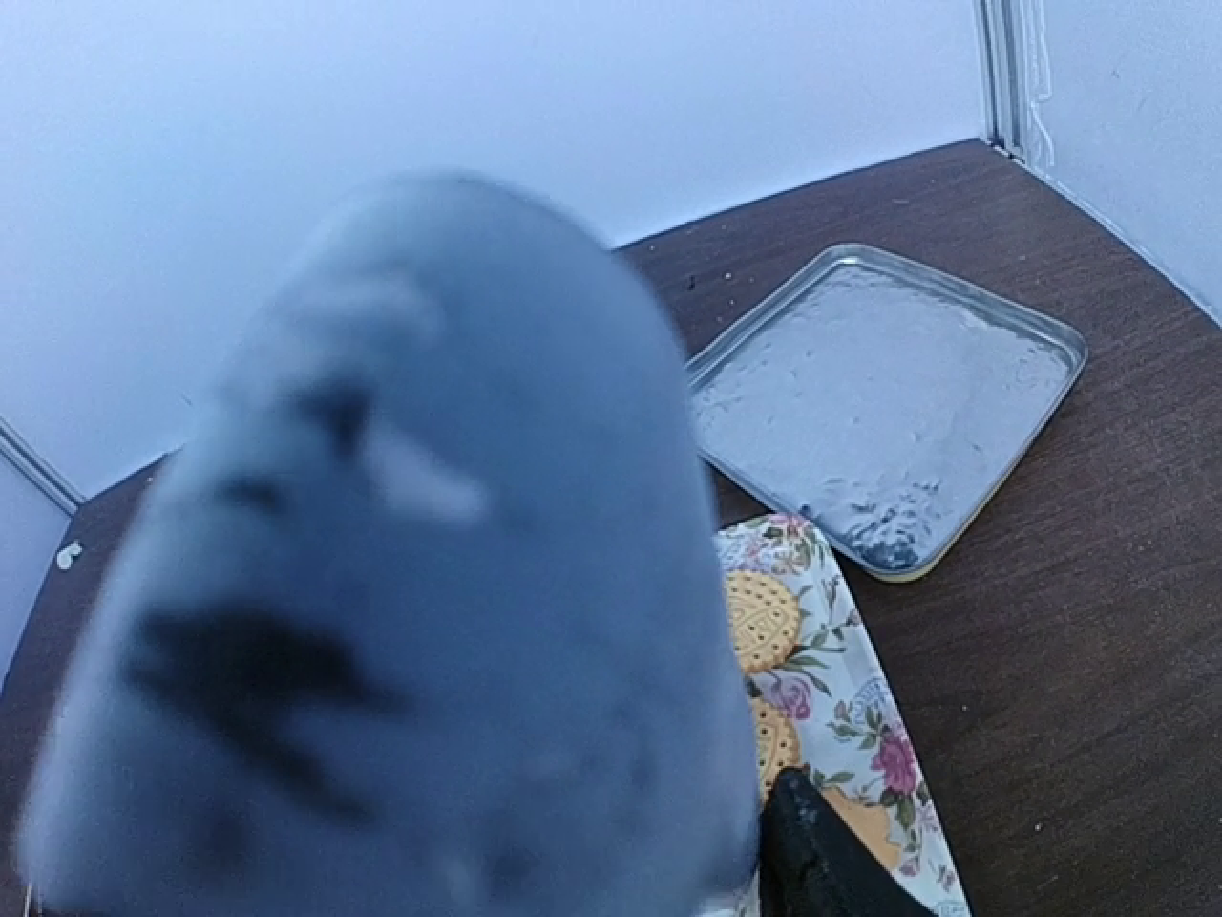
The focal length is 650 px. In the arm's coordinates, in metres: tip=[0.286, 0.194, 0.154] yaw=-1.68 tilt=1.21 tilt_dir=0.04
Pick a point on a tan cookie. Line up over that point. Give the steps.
Tan cookie: at (766, 612)
Going straight down, the gripper lands at: (784, 877)
Gap right in the image ≈ 0.008 m, ignoring height (the point only appears left of the landing spot because of the viewpoint)
Gap up in the image ≈ 0.103 m
Image right, in the arm's axes = (cos(yaw), sin(yaw)) = (cos(-1.68), sin(-1.68)) = (-0.109, -0.994)
Image up, in the arm's axes = (-sin(yaw), cos(yaw)) = (0.994, -0.109)
Move = gap right × image right + gap up × image up = 0.008 × (-0.109, -0.994) + 0.103 × (0.994, -0.109) = (0.102, -0.019) m
Goal = tip + move = (0.286, 0.194) + (0.102, -0.019) = (0.388, 0.175) m
Distance to move = √(0.102² + (-0.019)²) = 0.104 m
Already lined up (within 0.02 m)? 0.104 ≥ 0.02, so no
